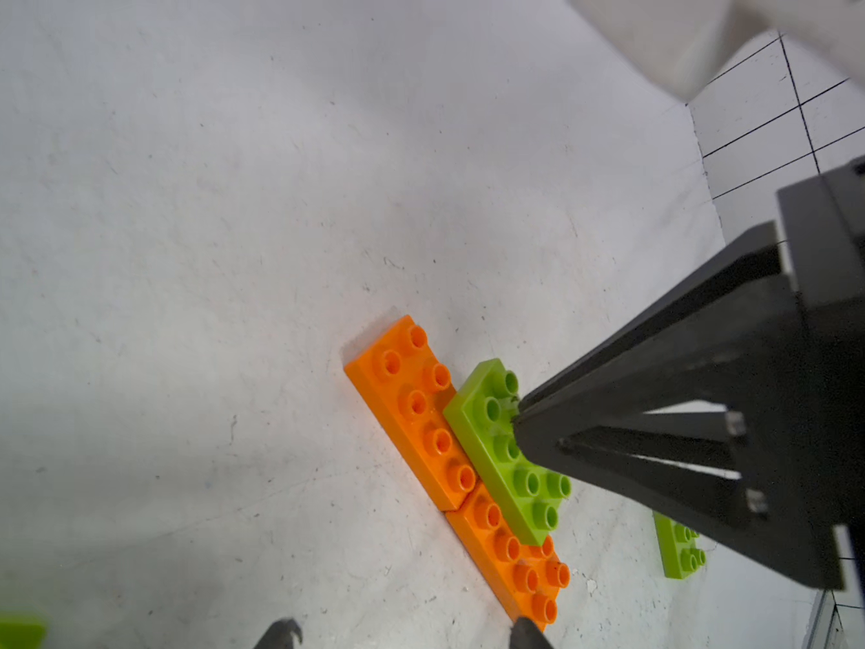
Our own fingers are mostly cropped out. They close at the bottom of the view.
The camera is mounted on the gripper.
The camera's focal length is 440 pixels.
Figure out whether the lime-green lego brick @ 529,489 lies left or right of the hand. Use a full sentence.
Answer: For alignment with the lime-green lego brick @ 529,489, the direction of travel is right.
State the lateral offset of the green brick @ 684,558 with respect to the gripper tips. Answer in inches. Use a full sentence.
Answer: The lateral move that lines the hand up with the green brick @ 684,558 is 7.3 in right.
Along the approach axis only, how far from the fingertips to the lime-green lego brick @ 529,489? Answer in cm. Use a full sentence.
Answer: In the pointing direction, the distance still to close between the jaws and the lime-green lego brick @ 529,489 is 6.7 cm.
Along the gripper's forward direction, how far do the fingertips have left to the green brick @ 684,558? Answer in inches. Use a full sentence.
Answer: Along the gripper's pointing direction, the green brick @ 684,558 lies ahead of the fingertips by 5.1 in.
